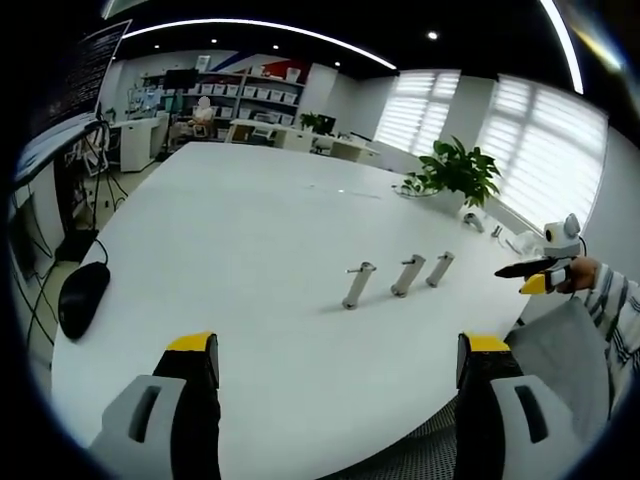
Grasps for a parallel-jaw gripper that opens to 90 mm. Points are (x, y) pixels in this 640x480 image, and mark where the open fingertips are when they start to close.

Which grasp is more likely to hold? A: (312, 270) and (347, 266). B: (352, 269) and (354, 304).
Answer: B

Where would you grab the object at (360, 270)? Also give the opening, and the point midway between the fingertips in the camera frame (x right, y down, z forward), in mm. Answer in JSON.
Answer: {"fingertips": [[346, 277], [370, 294]], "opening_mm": 34, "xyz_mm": [27, 47, 240]}

